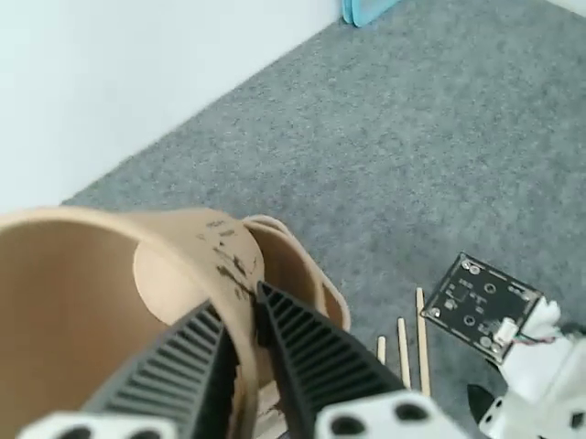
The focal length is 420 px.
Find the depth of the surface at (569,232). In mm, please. 337 mm.
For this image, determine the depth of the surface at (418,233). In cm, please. 33.8 cm.
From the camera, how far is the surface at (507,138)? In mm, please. 366 mm.
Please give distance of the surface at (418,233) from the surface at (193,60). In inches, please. 10.5 in.
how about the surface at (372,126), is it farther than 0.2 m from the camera Yes.
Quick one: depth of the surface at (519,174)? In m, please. 0.355 m.
